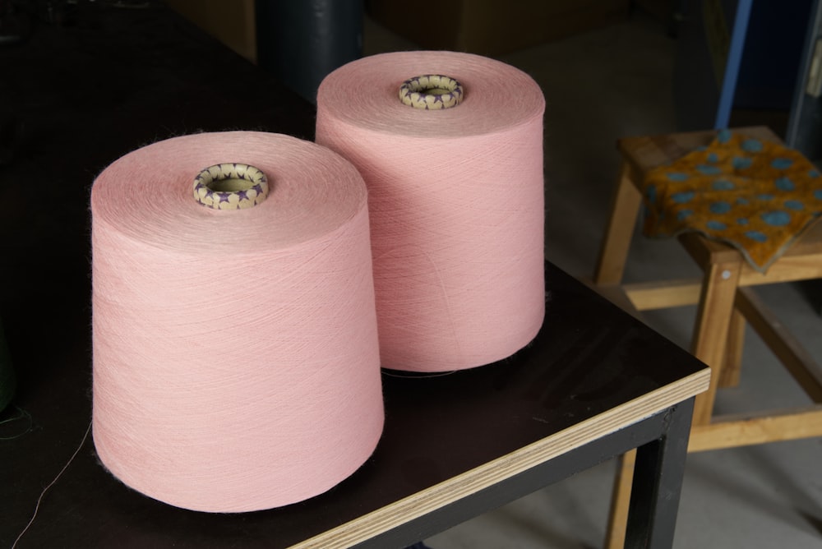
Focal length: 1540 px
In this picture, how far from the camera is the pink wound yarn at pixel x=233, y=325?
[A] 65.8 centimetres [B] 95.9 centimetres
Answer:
[B]
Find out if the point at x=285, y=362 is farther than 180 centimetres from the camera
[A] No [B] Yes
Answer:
[A]
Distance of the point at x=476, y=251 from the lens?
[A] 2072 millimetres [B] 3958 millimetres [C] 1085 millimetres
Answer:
[C]
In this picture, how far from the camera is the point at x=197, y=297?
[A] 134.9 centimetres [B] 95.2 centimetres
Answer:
[B]
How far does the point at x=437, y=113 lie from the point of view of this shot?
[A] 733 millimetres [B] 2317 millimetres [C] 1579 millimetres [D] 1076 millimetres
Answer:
[D]
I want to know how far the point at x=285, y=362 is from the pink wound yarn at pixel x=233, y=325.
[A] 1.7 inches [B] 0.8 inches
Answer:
[A]
